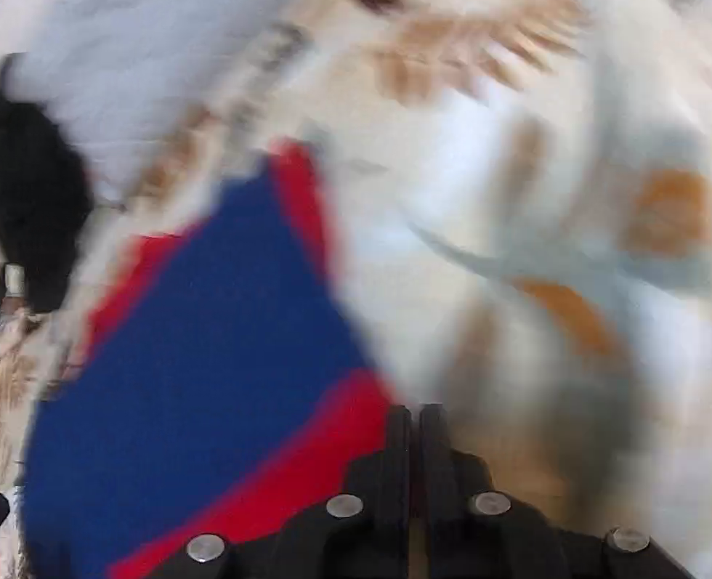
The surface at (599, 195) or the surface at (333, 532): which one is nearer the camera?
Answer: The surface at (333, 532).
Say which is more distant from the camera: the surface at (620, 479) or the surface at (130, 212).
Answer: The surface at (130, 212).
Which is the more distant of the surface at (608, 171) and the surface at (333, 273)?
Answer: The surface at (333, 273).
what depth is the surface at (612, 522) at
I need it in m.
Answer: 0.096 meters.
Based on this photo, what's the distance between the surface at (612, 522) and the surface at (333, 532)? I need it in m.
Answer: 0.081 meters.
